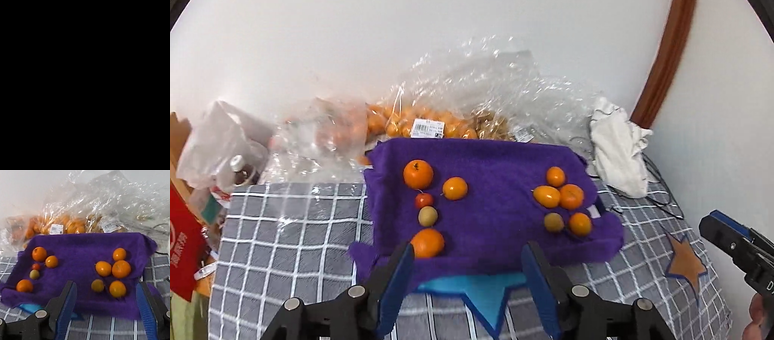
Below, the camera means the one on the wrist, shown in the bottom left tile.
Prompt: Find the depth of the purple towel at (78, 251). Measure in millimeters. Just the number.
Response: 428

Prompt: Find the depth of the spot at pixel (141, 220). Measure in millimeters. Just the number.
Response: 436

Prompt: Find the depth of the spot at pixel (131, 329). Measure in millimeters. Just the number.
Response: 247

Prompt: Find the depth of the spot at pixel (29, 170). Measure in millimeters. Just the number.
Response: 477

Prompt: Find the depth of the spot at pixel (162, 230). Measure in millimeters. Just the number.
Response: 407

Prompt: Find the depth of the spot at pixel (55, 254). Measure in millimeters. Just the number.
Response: 439

